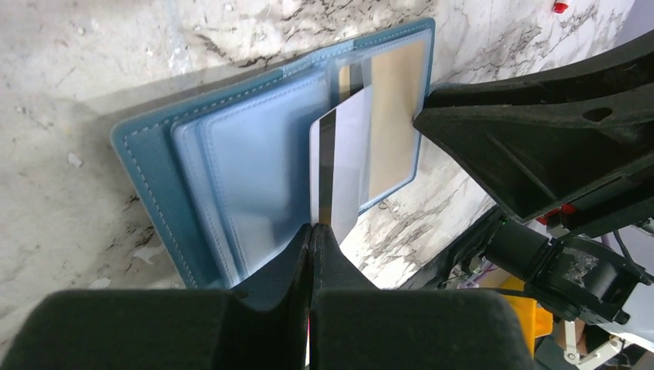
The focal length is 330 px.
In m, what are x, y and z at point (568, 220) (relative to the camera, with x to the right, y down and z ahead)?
(0.123, 0.016, 0.170)

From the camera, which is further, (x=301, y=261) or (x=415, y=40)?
(x=415, y=40)

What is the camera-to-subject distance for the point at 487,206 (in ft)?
1.30

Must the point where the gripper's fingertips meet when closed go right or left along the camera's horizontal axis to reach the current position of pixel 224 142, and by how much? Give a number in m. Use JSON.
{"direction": "left", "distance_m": 0.029}

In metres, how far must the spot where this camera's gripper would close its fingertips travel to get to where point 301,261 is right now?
0.05

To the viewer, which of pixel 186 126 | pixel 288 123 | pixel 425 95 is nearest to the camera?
pixel 186 126

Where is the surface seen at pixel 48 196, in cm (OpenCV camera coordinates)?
(-8.1, 0.2, 9.5)

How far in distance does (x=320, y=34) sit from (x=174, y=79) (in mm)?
59

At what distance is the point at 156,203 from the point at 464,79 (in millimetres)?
204

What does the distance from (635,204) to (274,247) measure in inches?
6.32

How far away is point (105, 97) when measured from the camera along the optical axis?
9.3 centimetres

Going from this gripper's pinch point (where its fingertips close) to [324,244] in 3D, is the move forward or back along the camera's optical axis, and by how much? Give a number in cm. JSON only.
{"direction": "back", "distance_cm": 3.6}

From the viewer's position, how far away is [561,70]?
0.17 metres

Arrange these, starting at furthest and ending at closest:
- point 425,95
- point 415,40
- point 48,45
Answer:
point 425,95 > point 415,40 > point 48,45

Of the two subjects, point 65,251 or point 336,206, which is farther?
point 336,206

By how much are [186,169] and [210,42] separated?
0.135ft

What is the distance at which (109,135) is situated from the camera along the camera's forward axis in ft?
0.32

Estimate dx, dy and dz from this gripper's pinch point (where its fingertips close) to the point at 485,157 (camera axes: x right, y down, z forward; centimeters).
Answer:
(9.0, -3.5, 2.8)

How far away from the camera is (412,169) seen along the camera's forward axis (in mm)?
215

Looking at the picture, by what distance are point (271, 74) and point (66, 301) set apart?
99mm

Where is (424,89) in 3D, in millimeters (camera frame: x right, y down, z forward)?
(53, -56, 185)

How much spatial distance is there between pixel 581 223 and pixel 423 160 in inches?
3.96

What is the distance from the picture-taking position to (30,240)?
97 millimetres

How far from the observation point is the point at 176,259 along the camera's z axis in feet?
0.40

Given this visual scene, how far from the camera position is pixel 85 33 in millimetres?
84

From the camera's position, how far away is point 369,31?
0.487 ft

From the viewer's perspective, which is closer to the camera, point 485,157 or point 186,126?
point 186,126
